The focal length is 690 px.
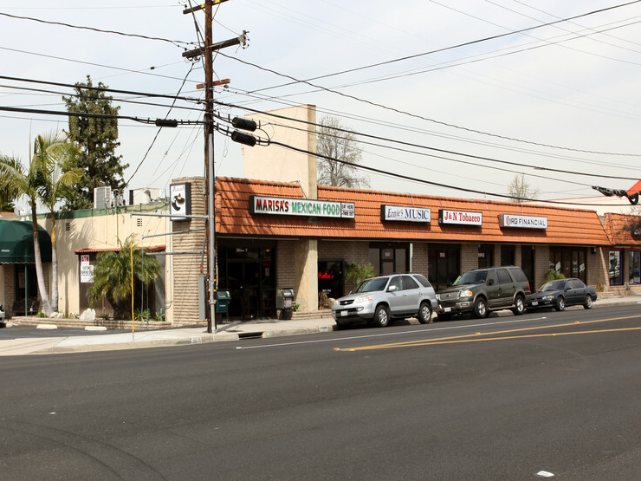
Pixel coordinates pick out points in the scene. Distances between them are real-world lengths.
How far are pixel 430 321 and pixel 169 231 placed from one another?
33.5 ft

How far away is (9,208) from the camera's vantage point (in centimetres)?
2911

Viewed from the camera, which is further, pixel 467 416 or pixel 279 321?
pixel 279 321

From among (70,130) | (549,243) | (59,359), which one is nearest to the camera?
(59,359)

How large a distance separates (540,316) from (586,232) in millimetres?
18214

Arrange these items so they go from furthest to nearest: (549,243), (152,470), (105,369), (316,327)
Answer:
(549,243) → (316,327) → (105,369) → (152,470)

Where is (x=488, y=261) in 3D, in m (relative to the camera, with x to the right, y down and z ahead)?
(9.18, 1.13, 37.58)

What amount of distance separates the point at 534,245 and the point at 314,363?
30.0 meters

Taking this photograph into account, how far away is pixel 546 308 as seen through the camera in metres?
34.4

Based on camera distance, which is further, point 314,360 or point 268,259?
point 268,259

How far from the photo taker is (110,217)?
26971mm

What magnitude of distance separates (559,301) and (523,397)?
76.0ft

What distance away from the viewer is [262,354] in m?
14.7

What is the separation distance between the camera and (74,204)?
49.9 meters

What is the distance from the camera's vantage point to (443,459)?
6.72 m

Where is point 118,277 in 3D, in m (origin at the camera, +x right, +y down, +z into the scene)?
(-7.24, 1.33, 24.49)

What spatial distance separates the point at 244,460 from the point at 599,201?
203 ft

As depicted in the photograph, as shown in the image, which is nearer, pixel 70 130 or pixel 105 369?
pixel 105 369

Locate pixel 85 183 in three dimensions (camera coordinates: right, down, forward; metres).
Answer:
(-16.96, -4.12, 49.28)

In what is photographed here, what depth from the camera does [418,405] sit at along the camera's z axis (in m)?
9.27

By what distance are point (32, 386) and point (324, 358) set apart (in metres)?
5.50

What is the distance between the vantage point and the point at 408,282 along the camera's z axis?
80.6 feet

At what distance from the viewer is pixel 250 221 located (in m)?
25.0
